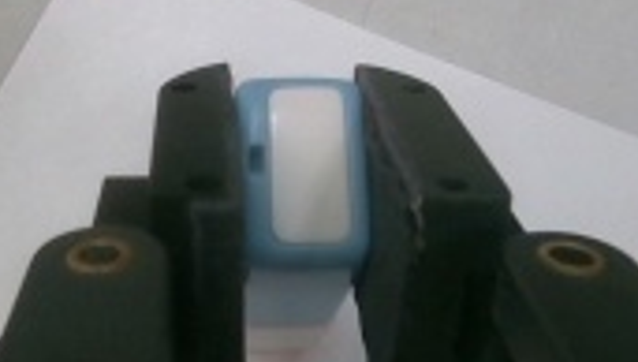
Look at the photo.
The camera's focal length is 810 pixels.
Prompt: how much deeper in the frame is point (296, 341) than the stamp at (296, 207)
Response: 0.028 m

Prompt: Give me the range from the camera to point (16, 65).
Response: 0.147 m

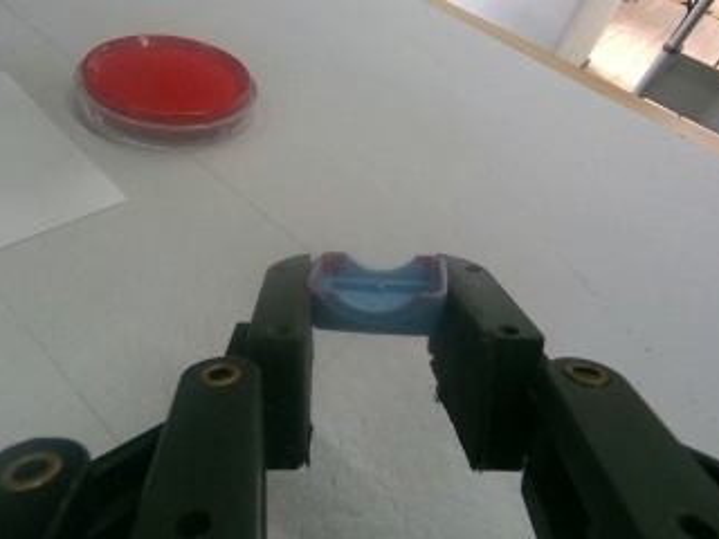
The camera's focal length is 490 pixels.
Prompt: Give me the range from the camera to the dish at (165, 72).
Response: 0.224 m

